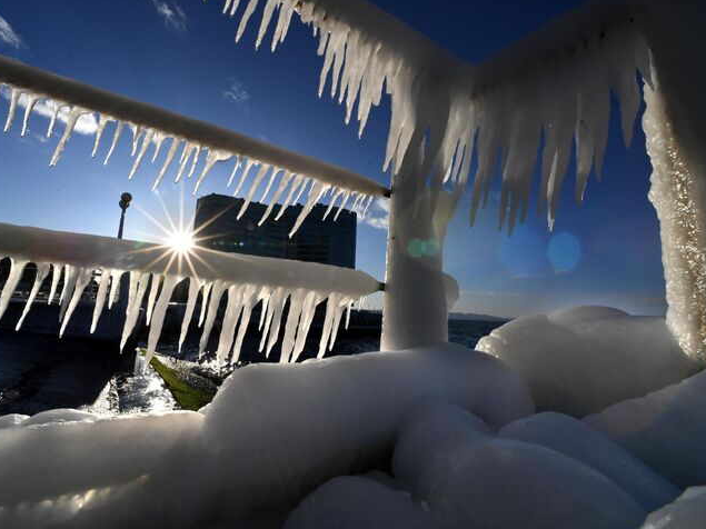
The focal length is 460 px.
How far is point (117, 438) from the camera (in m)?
0.611
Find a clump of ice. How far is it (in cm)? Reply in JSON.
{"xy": [589, 356], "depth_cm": 100.7}
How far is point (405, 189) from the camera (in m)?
1.237
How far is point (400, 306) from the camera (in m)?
1.220
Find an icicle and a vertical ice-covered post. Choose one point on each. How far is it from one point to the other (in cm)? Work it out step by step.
Icicle: at (160, 315), depth ~ 93.9 cm
Vertical ice-covered post: at (416, 261), depth ~ 122.2 cm
Gap across the image ~ 59.9 cm
Depth gap = 122.2 - 93.9 = 28.3 cm
Total distance = sqrt(gap across the image**2 + depth gap**2) = sqrt(59.9**2 + 28.3**2) = 66.2 cm
